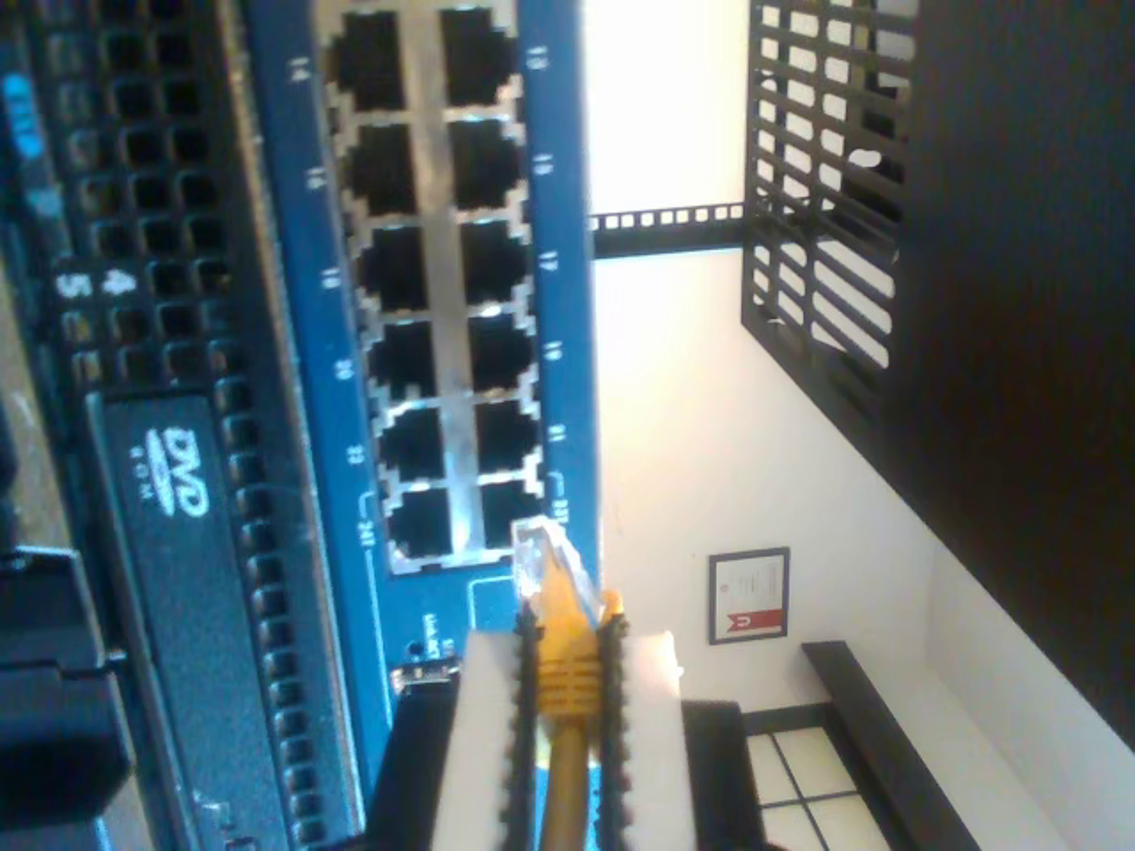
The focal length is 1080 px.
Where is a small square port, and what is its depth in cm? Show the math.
Pixel: (392, 266)
Endpoints: (388, 230), (394, 311)
Size in pixels = √((394 − 388)² + (311 − 230)²) = 81 px
Physical size ≈ 1.2 cm
Depth = focal length × physical size ÷ size in pixels = 1080 × 1.2 ÷ 81 = 16.0 cm
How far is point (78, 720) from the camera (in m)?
0.164
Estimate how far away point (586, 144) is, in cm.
15.4
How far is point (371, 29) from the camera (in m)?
0.143
